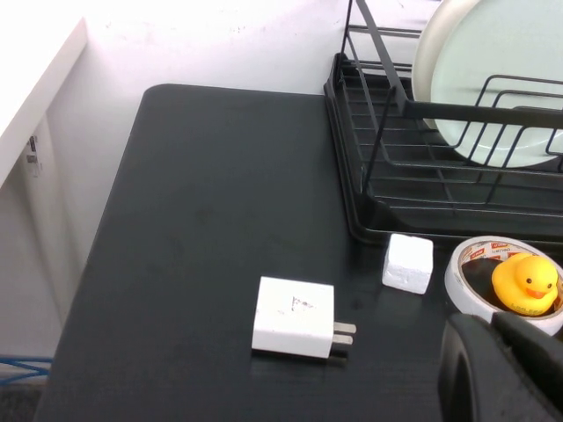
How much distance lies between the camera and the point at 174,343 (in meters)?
0.359

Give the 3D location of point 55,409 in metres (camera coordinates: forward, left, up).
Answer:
(0.315, 0.131, -0.113)

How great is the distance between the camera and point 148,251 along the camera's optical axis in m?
0.428

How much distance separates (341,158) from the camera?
546 mm

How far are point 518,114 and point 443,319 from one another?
157 millimetres

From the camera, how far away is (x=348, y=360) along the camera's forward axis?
1.180 ft

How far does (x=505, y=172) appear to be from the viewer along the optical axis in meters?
0.481

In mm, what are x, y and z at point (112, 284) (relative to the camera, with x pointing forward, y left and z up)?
(397, 124, -49)

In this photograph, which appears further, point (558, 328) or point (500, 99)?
point (500, 99)

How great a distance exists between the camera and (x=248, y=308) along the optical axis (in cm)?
38.9

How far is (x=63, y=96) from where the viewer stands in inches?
28.35

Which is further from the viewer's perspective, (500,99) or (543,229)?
(500,99)

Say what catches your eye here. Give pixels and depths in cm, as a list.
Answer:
- duck (526, 283): 39.3 cm

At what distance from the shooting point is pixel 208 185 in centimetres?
50.6

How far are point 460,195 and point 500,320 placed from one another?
40.8 centimetres

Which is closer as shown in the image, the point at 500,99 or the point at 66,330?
the point at 66,330

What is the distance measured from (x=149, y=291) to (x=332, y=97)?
0.355 metres

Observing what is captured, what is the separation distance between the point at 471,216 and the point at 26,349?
3.025 feet
